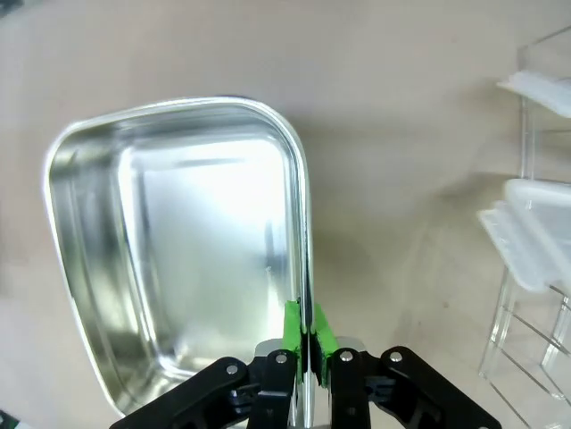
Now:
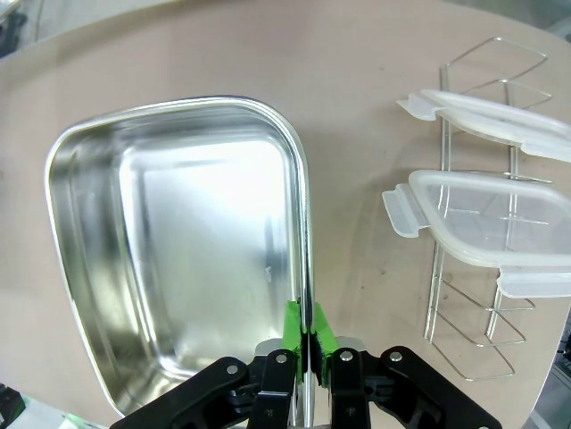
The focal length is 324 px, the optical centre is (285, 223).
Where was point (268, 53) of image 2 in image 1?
[306, 10]
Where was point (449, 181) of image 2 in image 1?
[528, 192]
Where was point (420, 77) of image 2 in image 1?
[499, 58]
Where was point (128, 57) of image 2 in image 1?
[116, 18]
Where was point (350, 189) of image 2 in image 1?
[415, 198]
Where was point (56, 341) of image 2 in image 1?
[41, 367]
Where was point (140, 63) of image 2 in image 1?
[131, 25]
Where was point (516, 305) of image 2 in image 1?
out of view
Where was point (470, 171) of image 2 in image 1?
[549, 180]
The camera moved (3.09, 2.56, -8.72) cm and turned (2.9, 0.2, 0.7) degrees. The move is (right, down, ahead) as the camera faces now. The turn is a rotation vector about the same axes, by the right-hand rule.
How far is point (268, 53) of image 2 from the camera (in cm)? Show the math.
In image 1: (306, 10)
Lens distortion: too large to triangulate
Estimated depth ≈ 30.1 cm
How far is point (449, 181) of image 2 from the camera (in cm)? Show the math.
In image 1: (528, 192)
Lens distortion: too large to triangulate
Estimated depth ≈ 30.3 cm
